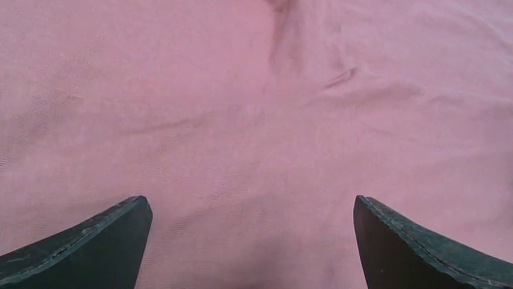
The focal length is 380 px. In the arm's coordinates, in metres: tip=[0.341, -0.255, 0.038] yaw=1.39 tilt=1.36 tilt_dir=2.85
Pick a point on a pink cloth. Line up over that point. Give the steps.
Pink cloth: pixel (247, 76)
Where the gripper would land: (230, 220)
Error right in the image ≈ 0.005 m
Error up in the image ≈ 0.077 m
Image right, in the arm's axes = (cos(yaw), sin(yaw)) = (cos(1.39), sin(1.39)) = (0.180, 0.984)
Image up, in the arm's axes = (-sin(yaw), cos(yaw)) = (-0.984, 0.180)
Move = error right * image right + error up * image up = 0.005 * (0.180, 0.984) + 0.077 * (-0.984, 0.180) = (-0.075, 0.019) m
New position = tip + move = (0.341, -0.255) + (-0.075, 0.019) = (0.266, -0.236) m
Distance to move = sqrt((-0.075)^2 + 0.019^2) = 0.077 m
Already lined up (within 0.02 m)? 0.077 >= 0.02, so no
